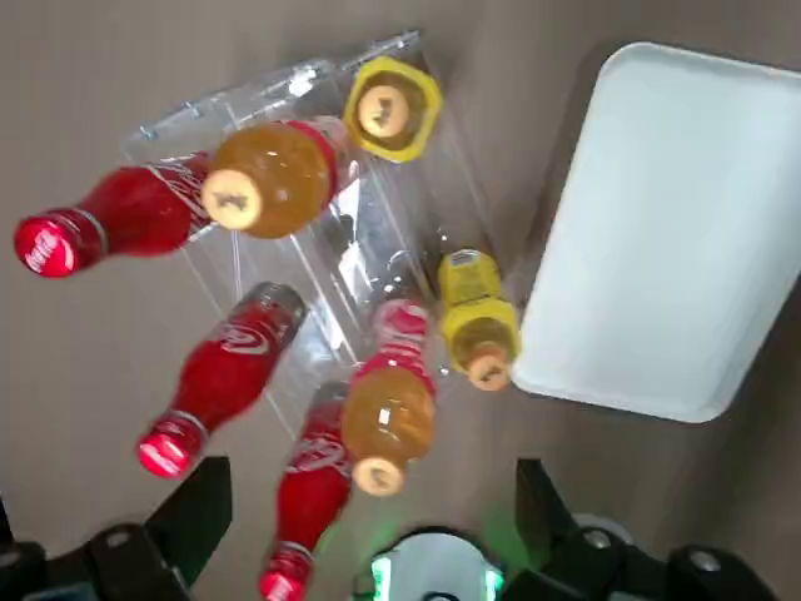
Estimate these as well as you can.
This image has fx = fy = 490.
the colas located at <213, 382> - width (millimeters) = 48
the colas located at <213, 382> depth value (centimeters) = 28.3
